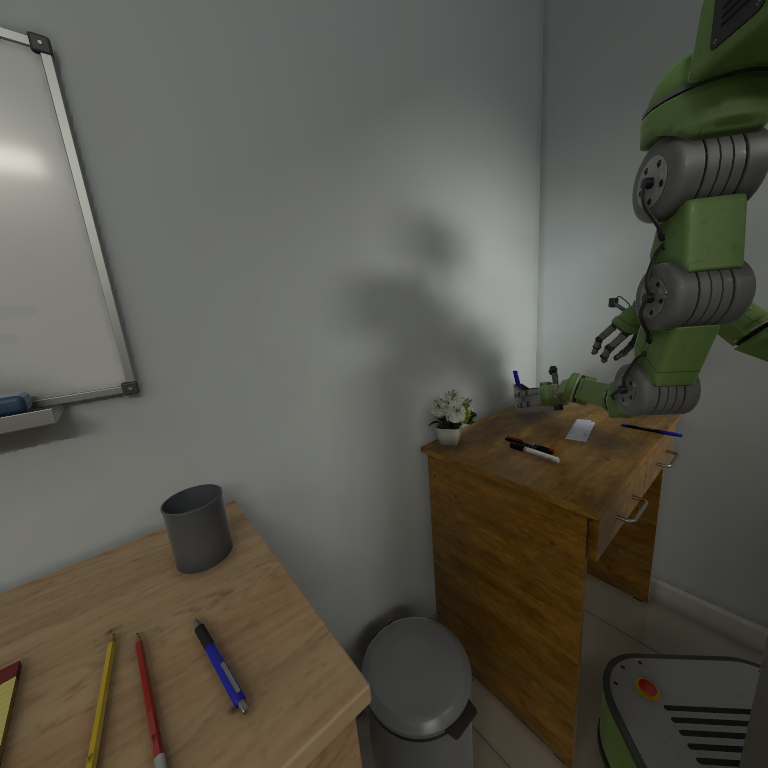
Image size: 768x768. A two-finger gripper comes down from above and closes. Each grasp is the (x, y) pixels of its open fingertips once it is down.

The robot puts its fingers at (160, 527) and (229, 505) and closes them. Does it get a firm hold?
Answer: Yes

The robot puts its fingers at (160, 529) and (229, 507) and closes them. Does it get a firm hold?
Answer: Yes

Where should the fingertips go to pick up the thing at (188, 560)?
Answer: [[160, 529], [229, 504]]

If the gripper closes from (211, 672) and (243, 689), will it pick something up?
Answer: No

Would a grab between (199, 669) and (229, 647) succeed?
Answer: Yes

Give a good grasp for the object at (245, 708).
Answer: [[200, 675], [233, 650]]

